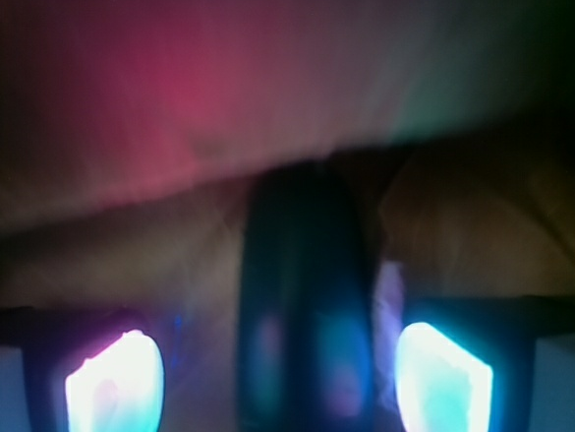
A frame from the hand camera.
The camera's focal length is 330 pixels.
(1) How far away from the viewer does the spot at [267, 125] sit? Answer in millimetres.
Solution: The spot at [267, 125] sits about 84 millimetres away.
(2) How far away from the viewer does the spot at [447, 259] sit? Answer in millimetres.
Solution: The spot at [447, 259] sits about 84 millimetres away.
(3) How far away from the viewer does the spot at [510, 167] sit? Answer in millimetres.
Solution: The spot at [510, 167] sits about 81 millimetres away.
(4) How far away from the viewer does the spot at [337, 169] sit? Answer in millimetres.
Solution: The spot at [337, 169] sits about 87 millimetres away.
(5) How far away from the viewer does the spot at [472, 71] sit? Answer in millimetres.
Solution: The spot at [472, 71] sits about 79 millimetres away.
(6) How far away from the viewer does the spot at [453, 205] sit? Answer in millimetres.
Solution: The spot at [453, 205] sits about 84 millimetres away.
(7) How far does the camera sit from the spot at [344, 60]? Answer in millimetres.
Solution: Roughly 79 millimetres from the viewpoint.
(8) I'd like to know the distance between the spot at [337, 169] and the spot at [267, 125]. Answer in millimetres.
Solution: That's roughly 22 millimetres.
